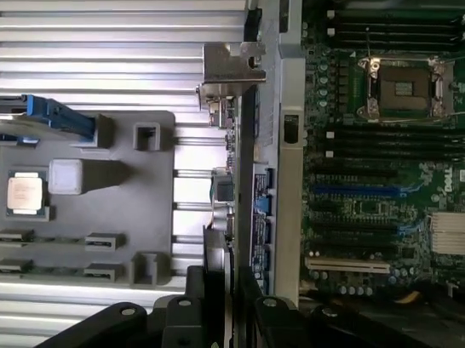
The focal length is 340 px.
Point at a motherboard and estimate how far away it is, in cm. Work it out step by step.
Position in the image: (384, 222)
Opposite edges: (383, 11), (383, 293)
Apparent span = 293 − 11 = 282 px
True span ≈ 31.2 cm
Distance = focal length × true span / apparent span = 340 × 31.2 / 282 = 37.6 cm
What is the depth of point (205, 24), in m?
0.406
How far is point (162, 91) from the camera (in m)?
0.405
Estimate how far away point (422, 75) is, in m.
0.369
